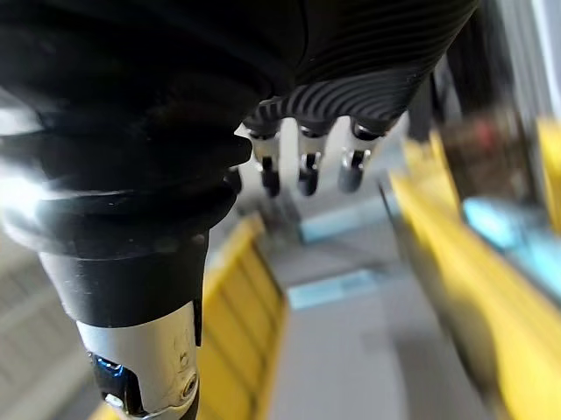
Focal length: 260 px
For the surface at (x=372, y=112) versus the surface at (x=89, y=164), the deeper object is the surface at (x=372, y=112).
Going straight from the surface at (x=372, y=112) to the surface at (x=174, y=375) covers twelve centimetres.
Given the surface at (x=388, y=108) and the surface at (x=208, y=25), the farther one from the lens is the surface at (x=388, y=108).
